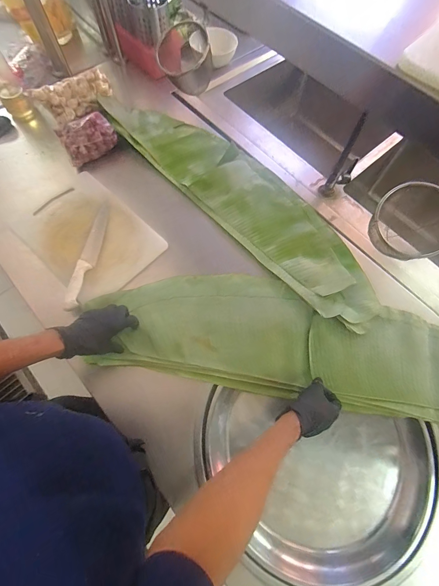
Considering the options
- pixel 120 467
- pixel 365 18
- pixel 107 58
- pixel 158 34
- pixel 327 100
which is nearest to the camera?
pixel 120 467

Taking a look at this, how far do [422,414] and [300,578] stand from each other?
0.376 meters

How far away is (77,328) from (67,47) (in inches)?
42.54

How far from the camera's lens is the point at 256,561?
1.708ft

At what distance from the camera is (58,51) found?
93.9cm

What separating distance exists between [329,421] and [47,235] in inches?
29.99

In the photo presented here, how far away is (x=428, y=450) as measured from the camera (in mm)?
580

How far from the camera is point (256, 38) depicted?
96.6 centimetres

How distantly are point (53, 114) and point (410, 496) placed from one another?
1258 millimetres

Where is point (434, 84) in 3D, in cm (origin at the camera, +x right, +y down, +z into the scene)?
(17.0, -16.5, 22.0)

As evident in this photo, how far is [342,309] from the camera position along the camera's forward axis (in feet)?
2.140

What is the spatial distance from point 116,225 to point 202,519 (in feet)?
2.079

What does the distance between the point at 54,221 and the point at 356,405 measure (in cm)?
83.8

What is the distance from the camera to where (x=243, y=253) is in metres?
0.728

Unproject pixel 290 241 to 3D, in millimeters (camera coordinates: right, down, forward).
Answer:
(182, -132, 734)

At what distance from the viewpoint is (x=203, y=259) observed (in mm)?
714

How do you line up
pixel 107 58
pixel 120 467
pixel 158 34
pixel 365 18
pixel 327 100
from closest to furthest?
1. pixel 120 467
2. pixel 365 18
3. pixel 158 34
4. pixel 107 58
5. pixel 327 100

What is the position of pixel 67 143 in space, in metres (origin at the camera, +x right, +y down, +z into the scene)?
(-0.412, -0.408, 0.784)

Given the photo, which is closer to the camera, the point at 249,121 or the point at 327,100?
the point at 249,121

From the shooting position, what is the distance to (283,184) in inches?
31.59

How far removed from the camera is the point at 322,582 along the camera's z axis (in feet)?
1.686

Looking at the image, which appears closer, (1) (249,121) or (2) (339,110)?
(1) (249,121)

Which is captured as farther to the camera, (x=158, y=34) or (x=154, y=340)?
(x=158, y=34)
